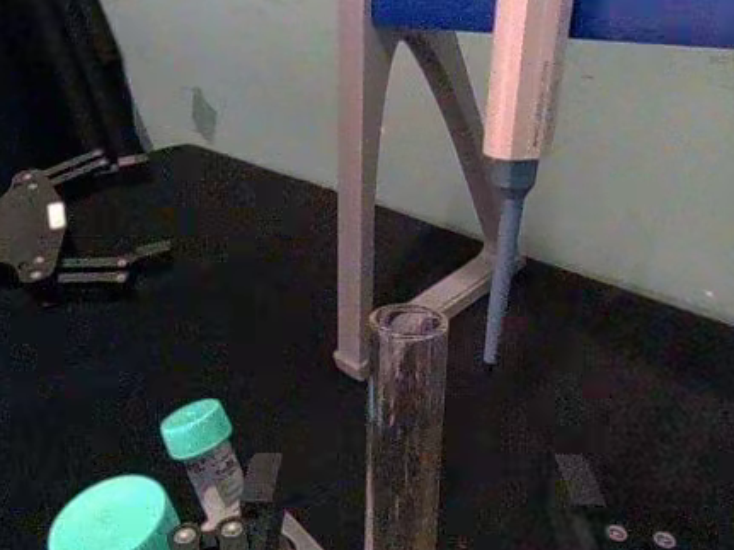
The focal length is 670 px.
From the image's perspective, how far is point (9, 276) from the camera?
0.365 metres

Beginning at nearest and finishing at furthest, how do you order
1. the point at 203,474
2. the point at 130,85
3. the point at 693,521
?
the point at 203,474, the point at 693,521, the point at 130,85

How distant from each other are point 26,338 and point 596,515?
0.504 meters

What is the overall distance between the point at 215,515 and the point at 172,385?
0.227 meters

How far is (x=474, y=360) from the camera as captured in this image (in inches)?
16.53

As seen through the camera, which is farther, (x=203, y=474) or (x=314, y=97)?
(x=314, y=97)

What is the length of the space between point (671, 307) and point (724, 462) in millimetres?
129

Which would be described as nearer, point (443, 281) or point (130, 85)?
point (443, 281)

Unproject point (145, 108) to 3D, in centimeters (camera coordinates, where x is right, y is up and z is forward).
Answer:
(-31.7, 23.9, 96.4)

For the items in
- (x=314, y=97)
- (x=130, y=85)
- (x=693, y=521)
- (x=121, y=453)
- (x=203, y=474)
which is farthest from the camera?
(x=130, y=85)

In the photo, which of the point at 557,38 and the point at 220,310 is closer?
the point at 557,38

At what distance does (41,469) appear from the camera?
15.89 inches

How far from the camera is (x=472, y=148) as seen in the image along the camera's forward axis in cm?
42.9

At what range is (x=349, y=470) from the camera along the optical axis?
1.184 ft

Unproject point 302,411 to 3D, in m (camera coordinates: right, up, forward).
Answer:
(-0.039, -0.082, 0.408)

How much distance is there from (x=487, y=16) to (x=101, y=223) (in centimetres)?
54.5

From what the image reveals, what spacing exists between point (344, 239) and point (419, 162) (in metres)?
0.196

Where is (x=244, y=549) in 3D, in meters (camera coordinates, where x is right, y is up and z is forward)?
(-0.025, -0.055, 0.136)

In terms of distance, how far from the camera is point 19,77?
930mm

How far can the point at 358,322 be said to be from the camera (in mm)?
406

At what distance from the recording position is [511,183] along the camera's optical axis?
0.881 ft

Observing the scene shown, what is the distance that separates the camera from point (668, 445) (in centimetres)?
33.4
